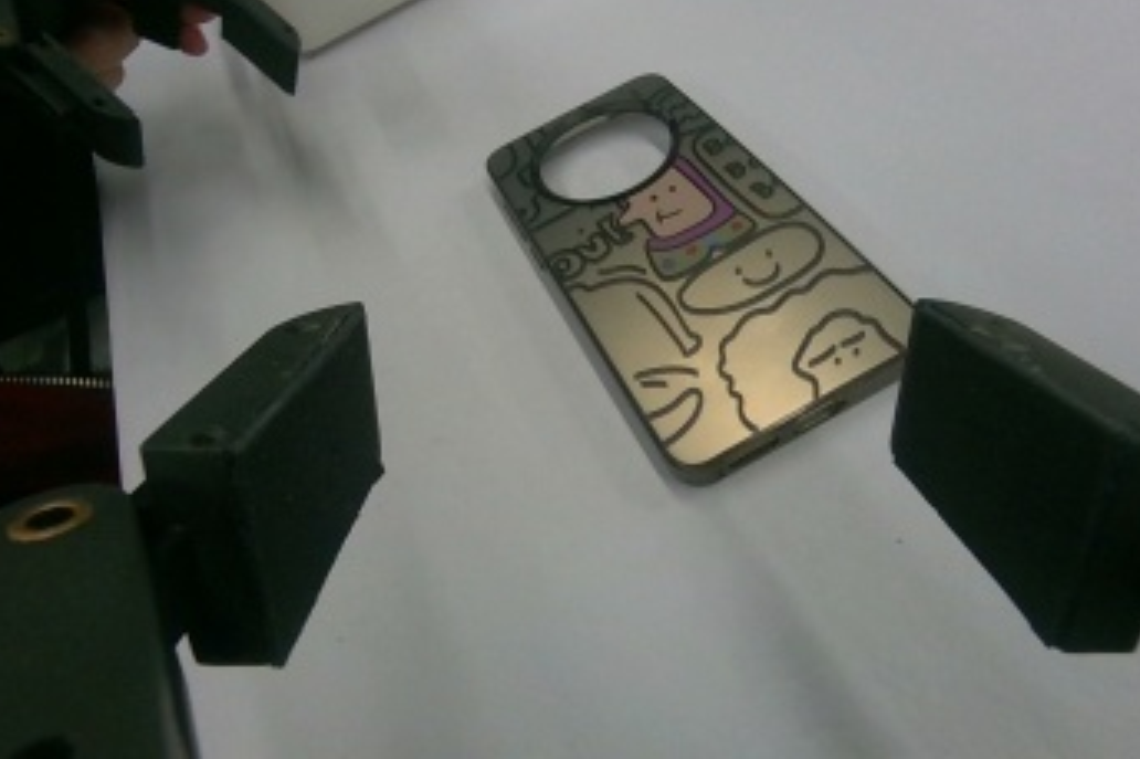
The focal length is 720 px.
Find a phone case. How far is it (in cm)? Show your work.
Position in the image: (704, 273)
Edge pixels: (587, 332), (798, 195)
Size in the image = sqrt((798 - 587)^2 + (332 - 195)^2) = 252 px
Real size ≈ 7.8 cm
Distance = focal length * real size / size in the image = 720 * 7.8 / 252 = 22.3 cm
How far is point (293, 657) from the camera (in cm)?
18.7
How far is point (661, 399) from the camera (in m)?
0.194
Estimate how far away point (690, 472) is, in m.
0.182
